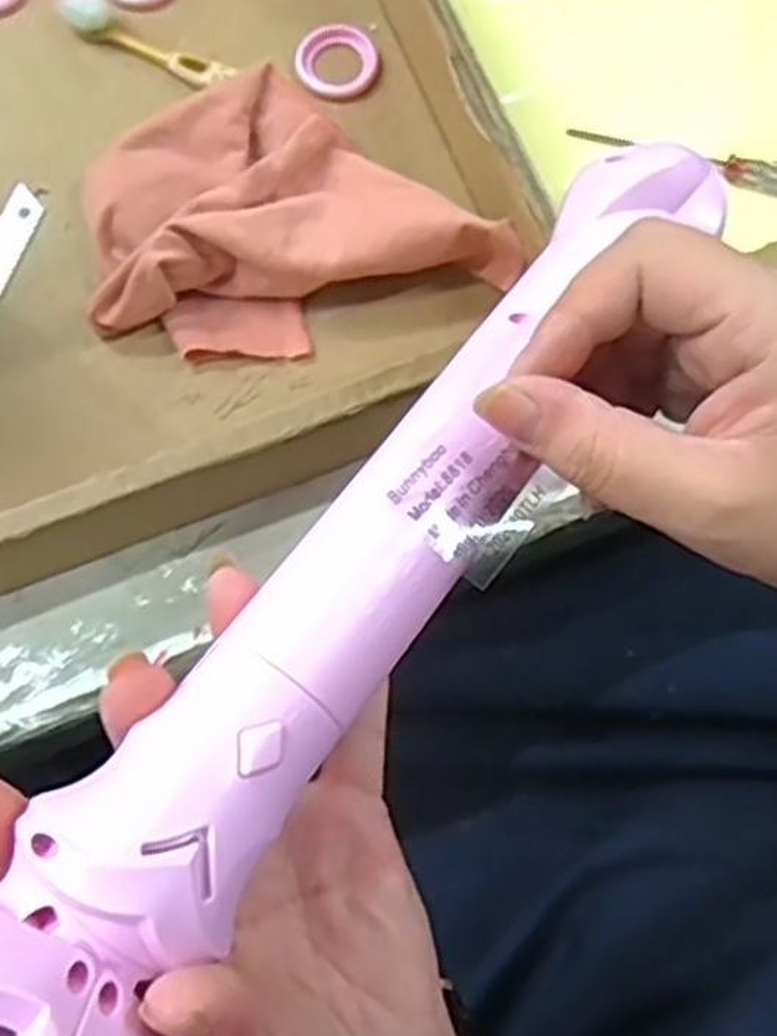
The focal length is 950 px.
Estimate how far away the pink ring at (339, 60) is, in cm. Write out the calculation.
Opposite edges: (293, 62), (381, 62)
True size ≈ 4.1 cm
Apparent size = 381 - 293 = 88 px
Depth = focal length * true size / apparent size = 950 * 4.1 / 88 = 44.3 cm
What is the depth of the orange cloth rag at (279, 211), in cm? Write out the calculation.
Opposite edges: (87, 222), (509, 222)
True size ≈ 18.0 cm
Apparent size = 509 - 87 = 422 px
Depth = focal length * true size / apparent size = 950 * 18.0 / 422 = 40.5 cm
